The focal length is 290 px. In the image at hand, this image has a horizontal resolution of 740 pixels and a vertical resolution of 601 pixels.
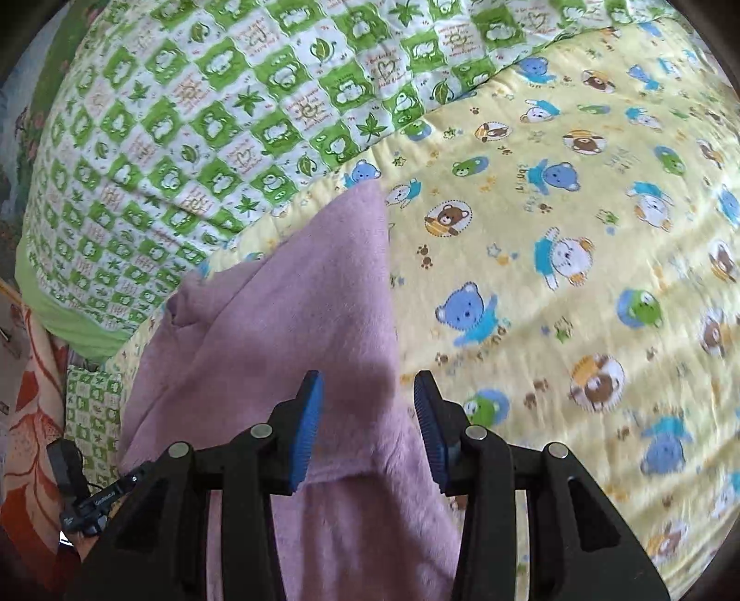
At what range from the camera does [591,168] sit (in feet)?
0.394

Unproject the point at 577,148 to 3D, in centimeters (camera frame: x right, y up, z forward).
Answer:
(14.0, 10.5, 12.9)

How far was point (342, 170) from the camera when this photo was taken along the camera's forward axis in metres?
0.248

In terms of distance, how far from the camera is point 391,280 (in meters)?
0.182

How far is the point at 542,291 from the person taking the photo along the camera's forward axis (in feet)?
0.421

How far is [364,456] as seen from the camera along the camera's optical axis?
0.465 ft

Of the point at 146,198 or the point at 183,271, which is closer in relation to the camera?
the point at 146,198

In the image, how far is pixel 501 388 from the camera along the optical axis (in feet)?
0.435

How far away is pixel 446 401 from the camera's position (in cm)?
9.5

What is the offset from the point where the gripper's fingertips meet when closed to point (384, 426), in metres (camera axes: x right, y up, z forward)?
(0.008, -0.028, 0.015)

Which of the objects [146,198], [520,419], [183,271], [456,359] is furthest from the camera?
[183,271]

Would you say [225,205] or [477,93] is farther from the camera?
[225,205]

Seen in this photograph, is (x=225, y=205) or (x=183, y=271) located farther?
(x=183, y=271)

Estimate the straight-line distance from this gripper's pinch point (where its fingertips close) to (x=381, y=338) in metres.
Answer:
0.037

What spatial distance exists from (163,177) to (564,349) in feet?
1.200

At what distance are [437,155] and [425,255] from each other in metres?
0.097

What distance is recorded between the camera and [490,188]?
0.521 ft

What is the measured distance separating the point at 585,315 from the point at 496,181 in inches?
3.92

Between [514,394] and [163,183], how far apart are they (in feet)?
1.167

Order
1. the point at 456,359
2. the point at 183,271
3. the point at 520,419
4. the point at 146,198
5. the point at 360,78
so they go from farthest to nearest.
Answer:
the point at 183,271, the point at 146,198, the point at 360,78, the point at 456,359, the point at 520,419

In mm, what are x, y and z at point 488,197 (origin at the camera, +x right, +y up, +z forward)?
(75, 67, 157)

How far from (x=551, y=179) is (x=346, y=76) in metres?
0.185

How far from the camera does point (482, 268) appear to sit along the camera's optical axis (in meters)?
0.148

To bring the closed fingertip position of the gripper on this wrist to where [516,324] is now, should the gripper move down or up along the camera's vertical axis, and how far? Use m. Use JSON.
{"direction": "up", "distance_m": 0.027}

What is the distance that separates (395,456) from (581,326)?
0.391 ft

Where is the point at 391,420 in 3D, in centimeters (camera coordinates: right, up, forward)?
(1.3, -6.2, 14.5)

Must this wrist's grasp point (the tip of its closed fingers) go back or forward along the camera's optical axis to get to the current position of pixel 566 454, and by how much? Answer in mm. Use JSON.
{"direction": "back", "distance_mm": 68}
